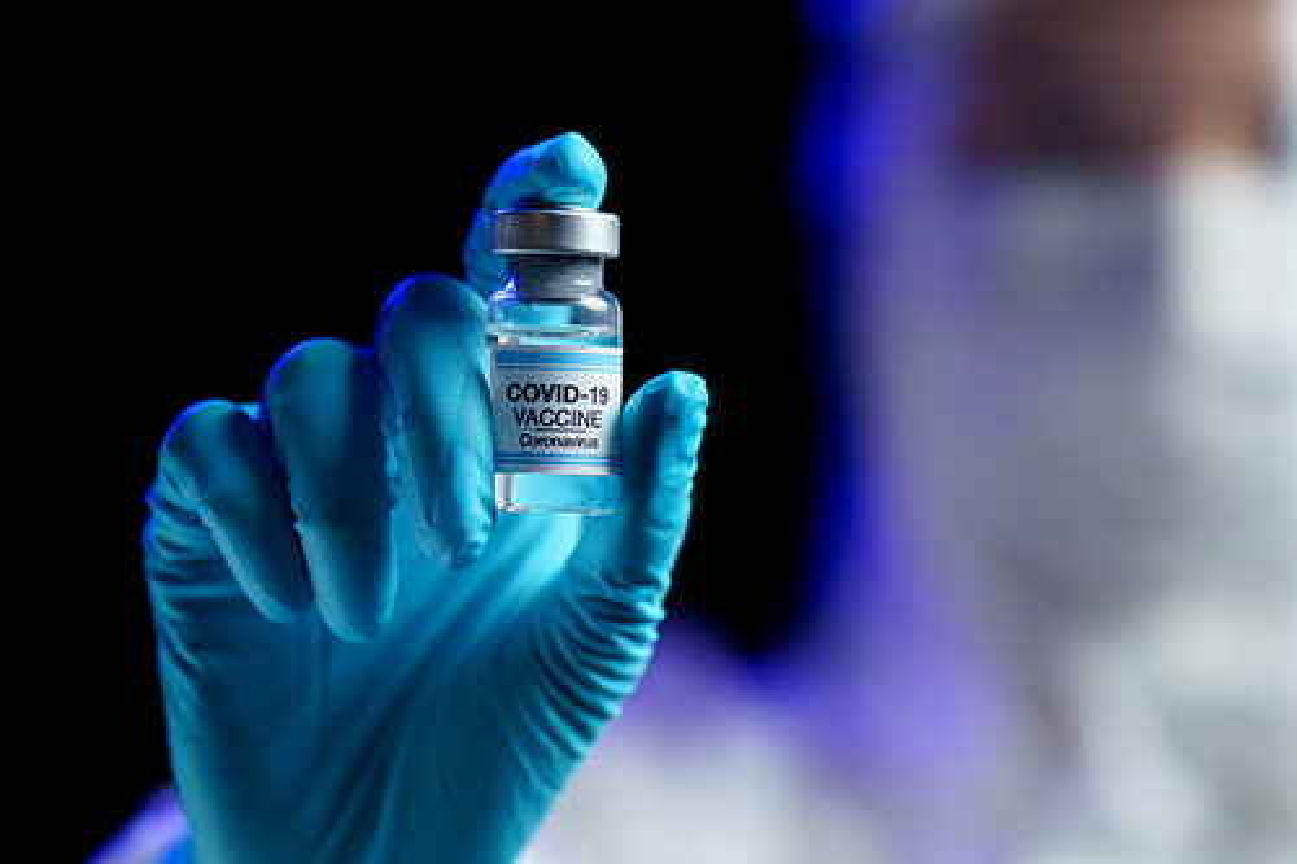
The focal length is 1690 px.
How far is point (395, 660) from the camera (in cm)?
32.9
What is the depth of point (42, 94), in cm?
39.5
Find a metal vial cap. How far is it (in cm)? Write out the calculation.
Location: (553, 232)
Edge pixels: (491, 227), (618, 234)
Apparent span = √((618 - 491)² + (234 - 227)²) = 127 px
True span ≈ 2.0 cm
Depth = focal length × true span / apparent span = 1690 × 2.0 / 127 = 26.6 cm
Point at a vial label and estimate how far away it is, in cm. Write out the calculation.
Location: (556, 408)
Edge pixels: (512, 346), (600, 473)
Apparent span = √((600 - 512)² + (473 - 346)²) = 155 px
True span ≈ 2.5 cm
Depth = focal length × true span / apparent span = 1690 × 2.5 / 155 = 27.3 cm
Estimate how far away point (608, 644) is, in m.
0.305
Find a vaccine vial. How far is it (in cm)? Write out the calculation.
Location: (556, 361)
Edge pixels: (553, 206), (559, 512)
Apparent span = √((559 - 553)² + (512 - 206)²) = 306 px
True span ≈ 4.9 cm
Depth = focal length × true span / apparent span = 1690 × 4.9 / 306 = 27.1 cm
